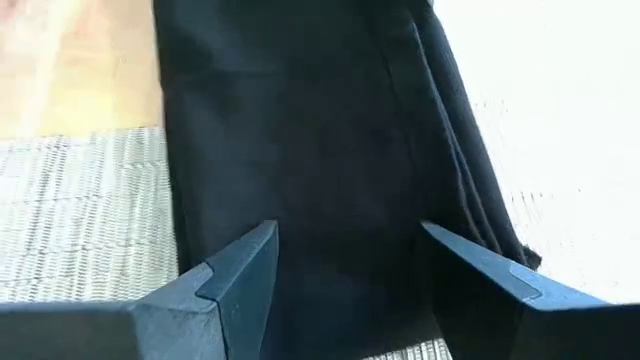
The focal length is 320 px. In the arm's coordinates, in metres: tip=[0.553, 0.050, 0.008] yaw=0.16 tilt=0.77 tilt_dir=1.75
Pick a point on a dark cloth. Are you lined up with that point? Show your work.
Dark cloth: pixel (325, 140)
Going straight down, the gripper lands at: (349, 241)
Offset right in the image: about -0.008 m
Offset up in the image: about 0.040 m
Image right, in the arm's axes = (cos(yaw), sin(yaw)) = (cos(0.16), sin(0.16)) = (0.987, 0.159)
Image up, in the arm's axes = (-sin(yaw), cos(yaw)) = (-0.159, 0.987)
Move = offset right * image right + offset up * image up = -0.008 * (0.987, 0.159) + 0.040 * (-0.159, 0.987) = (-0.014, 0.038) m
Goal = tip + move = (0.553, 0.050) + (-0.014, 0.038) = (0.539, 0.088) m
Length of the move = sqrt((-0.014)^2 + 0.038^2) = 0.040 m
Lined up (within 0.02 m)? 0.040 >= 0.02, so no
